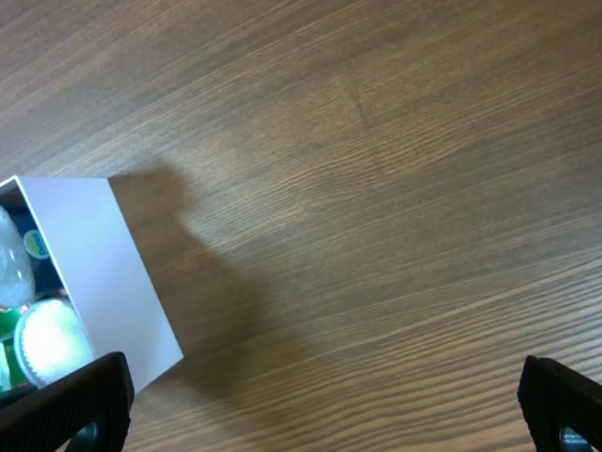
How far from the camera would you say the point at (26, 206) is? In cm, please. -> 35.6
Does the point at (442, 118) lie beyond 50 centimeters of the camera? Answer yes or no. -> no
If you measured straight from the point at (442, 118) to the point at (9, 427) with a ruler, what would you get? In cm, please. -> 32.1
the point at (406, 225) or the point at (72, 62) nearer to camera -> point at (406, 225)
